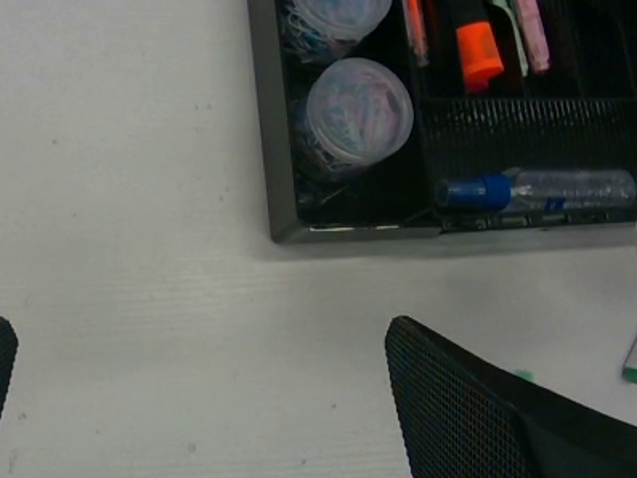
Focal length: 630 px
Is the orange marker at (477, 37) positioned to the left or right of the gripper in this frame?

right

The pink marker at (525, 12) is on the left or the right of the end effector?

right

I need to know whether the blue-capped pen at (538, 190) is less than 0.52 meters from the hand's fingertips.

yep

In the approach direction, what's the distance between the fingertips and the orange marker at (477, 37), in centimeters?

28.1

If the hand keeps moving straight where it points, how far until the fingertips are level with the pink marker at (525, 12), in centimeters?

32.1

